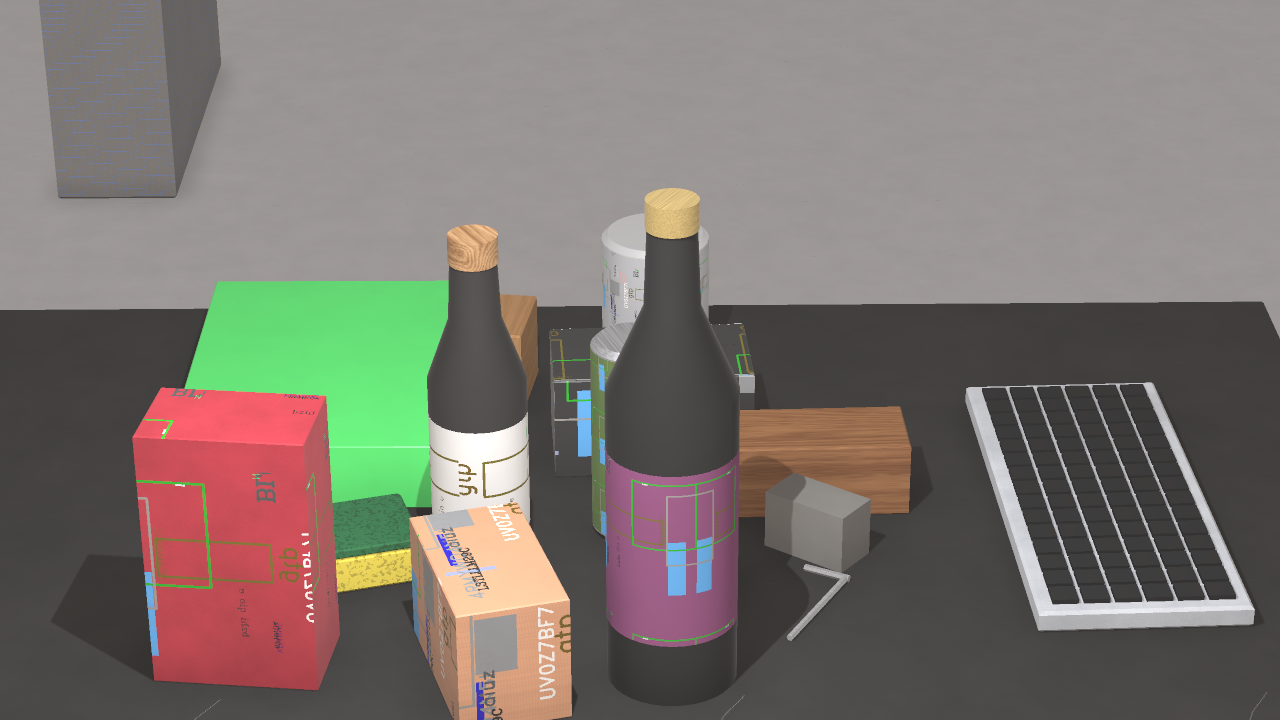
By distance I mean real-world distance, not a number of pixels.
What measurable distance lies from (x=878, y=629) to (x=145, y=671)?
436 mm

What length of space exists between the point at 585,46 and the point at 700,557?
3.60 metres

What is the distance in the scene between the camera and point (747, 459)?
6.198 ft

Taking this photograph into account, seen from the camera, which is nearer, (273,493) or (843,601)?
(273,493)

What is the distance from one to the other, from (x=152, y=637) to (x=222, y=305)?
16.53 inches

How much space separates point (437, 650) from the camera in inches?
67.65

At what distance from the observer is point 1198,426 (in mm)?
2019

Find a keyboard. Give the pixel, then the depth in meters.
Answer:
(1104,509), 1.882 meters

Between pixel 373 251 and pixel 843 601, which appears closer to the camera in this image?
pixel 843 601

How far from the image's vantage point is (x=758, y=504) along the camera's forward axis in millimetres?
1904

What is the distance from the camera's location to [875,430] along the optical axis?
191.0 cm

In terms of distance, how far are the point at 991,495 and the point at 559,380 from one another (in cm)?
29.1

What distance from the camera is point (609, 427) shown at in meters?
1.66

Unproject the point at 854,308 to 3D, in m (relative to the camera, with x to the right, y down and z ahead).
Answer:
(0.158, -0.038, 2.189)

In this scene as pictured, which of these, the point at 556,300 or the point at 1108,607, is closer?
the point at 1108,607

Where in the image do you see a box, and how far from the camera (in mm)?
[491, 615], 1656 mm

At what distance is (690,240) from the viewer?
1.61 metres

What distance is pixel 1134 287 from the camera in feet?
14.12

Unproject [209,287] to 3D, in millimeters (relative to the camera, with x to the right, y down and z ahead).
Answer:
(-625, -105, 4317)
